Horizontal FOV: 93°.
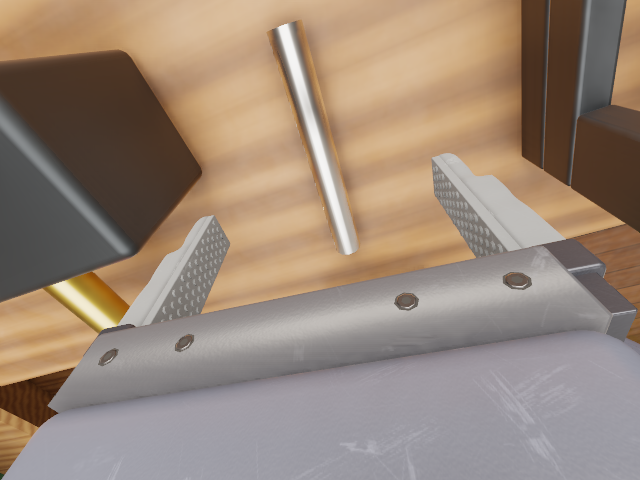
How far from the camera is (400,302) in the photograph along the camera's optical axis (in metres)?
0.061

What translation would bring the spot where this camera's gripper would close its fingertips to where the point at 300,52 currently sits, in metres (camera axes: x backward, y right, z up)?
(-0.036, -0.013, 0.100)

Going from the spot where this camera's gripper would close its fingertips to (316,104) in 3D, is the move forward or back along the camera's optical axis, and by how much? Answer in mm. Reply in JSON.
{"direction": "forward", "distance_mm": 54}

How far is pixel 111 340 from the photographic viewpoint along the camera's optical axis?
7.8 cm

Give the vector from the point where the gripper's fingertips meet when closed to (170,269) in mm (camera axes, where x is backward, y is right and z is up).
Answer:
(32, -62, -30)

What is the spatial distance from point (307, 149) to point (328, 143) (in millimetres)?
16

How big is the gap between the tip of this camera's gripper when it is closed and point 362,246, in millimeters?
157

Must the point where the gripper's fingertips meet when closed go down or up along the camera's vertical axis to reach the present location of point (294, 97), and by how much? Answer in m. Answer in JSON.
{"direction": "up", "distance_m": 0.079}

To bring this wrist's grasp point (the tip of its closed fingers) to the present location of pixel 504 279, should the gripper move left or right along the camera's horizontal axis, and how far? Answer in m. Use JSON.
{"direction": "right", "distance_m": 0.035}

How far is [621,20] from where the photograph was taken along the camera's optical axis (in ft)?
0.491

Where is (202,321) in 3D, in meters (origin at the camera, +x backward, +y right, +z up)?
(-0.073, -0.029, -0.020)

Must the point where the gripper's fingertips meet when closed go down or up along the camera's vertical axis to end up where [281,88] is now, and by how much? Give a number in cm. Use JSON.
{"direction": "up", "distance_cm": 9.3}

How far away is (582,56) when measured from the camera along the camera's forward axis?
159 millimetres

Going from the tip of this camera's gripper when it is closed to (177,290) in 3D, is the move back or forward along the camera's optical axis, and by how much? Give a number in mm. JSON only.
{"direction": "back", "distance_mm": 39}

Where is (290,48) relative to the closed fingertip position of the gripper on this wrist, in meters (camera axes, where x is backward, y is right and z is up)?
(-0.033, -0.019, 0.101)

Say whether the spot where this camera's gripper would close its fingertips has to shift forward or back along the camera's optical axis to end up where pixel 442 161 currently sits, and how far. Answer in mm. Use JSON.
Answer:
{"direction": "back", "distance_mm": 22}

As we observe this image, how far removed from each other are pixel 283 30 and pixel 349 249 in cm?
17.2

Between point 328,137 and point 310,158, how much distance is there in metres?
0.021

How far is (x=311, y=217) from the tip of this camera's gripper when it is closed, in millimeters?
131

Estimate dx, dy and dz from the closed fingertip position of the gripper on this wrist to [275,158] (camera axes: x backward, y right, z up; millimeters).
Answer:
(-98, -38, 50)
